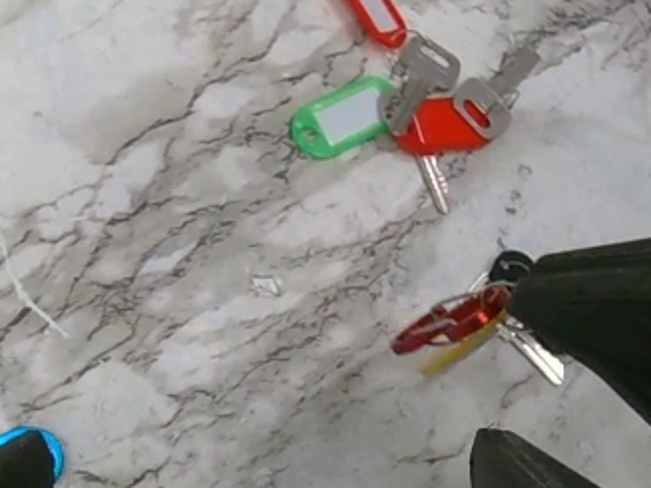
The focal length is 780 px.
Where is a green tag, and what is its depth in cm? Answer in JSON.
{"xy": [329, 126], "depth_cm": 29.7}
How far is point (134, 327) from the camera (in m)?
0.27
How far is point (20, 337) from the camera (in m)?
0.26
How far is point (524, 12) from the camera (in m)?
0.33
